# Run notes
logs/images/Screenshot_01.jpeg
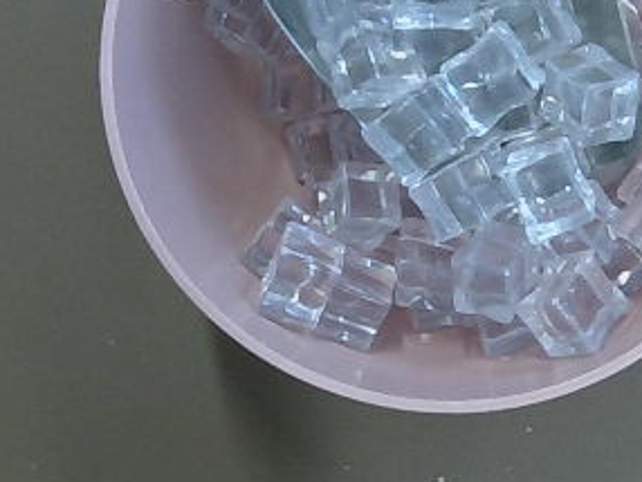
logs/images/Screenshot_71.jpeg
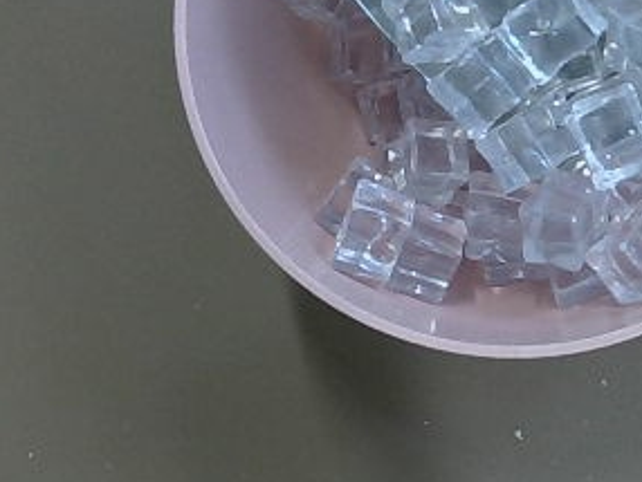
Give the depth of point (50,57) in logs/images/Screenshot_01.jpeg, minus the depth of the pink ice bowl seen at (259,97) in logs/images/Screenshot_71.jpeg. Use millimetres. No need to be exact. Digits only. 59
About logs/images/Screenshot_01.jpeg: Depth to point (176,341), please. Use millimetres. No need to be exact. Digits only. 397
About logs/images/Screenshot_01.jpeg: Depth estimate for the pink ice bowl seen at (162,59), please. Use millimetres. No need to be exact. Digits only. 333
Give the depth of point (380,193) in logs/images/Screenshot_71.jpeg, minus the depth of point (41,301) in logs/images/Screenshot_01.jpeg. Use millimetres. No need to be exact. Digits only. -68
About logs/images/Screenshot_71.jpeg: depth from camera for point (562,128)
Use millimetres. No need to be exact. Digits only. 304
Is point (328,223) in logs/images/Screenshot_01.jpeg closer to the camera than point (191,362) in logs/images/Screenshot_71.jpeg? yes
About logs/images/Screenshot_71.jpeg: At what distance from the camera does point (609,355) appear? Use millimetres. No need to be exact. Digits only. 378
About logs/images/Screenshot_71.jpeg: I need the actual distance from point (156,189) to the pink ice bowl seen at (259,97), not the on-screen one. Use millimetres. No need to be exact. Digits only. 83
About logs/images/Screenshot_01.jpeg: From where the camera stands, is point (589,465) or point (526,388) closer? point (526,388)
